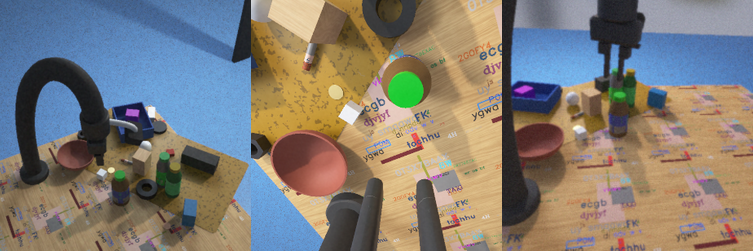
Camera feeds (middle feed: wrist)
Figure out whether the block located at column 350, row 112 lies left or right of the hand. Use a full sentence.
Relative to my fingers, the block located at column 350, row 112 is on my left.

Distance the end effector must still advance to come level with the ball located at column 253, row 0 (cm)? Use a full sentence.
Along the gripper's pointing direction, the ball located at column 253, row 0 lies ahead of the fingertips by 14.9 cm.

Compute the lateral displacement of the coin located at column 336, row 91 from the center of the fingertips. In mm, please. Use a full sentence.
The off-center distance of the coin located at column 336, row 91 from the gripper centerline is 100 mm left.

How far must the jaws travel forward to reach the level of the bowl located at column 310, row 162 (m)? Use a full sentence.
In the gripper's forward direction, the gap from the tips to the bowl located at column 310, row 162 measures 0.181 m.

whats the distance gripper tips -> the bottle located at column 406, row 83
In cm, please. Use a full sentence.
Distance from the claw tips to the bottle located at column 406, row 83 is estimated at 8.4 cm.

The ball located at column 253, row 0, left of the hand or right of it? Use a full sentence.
Horizontally, the ball located at column 253, row 0 is offset from the gripper to the left.

